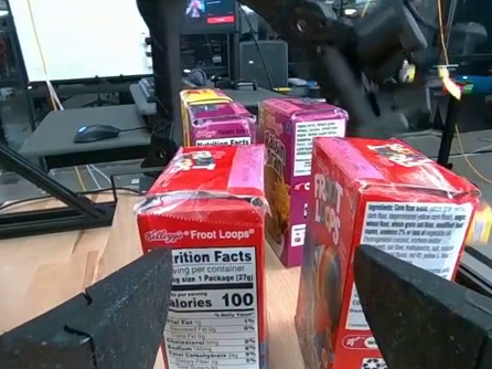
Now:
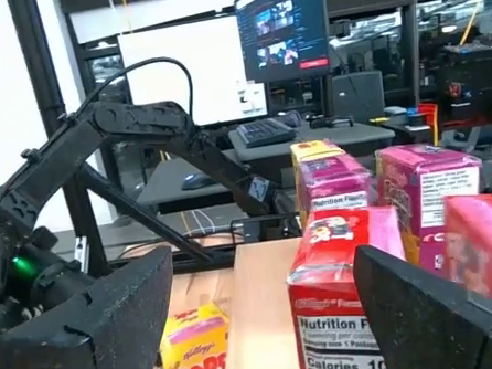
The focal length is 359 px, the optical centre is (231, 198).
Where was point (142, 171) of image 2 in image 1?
[32, 124]
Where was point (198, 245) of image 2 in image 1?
[88, 202]
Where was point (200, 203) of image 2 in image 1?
[94, 158]
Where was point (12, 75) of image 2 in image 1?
out of view
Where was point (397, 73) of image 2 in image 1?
[302, 47]
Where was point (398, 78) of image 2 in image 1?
[302, 52]
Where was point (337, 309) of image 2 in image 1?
[189, 241]
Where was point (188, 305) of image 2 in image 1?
[74, 263]
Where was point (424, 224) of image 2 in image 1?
[296, 173]
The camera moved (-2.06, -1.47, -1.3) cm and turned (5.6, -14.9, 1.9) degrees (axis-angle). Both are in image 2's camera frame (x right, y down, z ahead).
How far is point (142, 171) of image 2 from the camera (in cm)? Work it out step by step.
In image 1: (32, 124)
Lens distortion: small
Without the rotation = (32, 124) rotated by (-5.6, 14.9, -1.9) degrees = (141, 170)
Shift in x = 141 - 142 = -1 px, too small to triangulate
Depth by eye ~ 359.3 cm
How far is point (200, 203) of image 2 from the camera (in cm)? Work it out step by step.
In image 1: (94, 158)
Lens distortion: small
Without the rotation = (94, 158) rotated by (-5.6, 14.9, -1.9) degrees = (193, 198)
Shift in x = 193 - 200 = -7 px, too small to triangulate
Depth by eye ~ 105.4 cm
